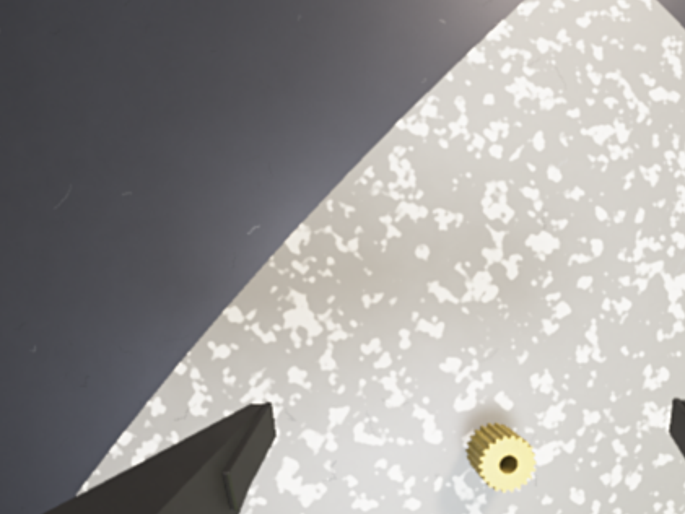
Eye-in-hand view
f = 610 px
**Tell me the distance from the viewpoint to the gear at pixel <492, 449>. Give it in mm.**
187

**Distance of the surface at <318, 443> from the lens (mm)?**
207

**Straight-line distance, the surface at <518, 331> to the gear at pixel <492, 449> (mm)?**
46

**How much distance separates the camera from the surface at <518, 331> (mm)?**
210

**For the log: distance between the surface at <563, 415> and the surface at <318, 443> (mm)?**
90

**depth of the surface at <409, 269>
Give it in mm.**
211

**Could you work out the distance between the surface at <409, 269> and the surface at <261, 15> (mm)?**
109

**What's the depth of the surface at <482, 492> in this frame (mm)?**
207

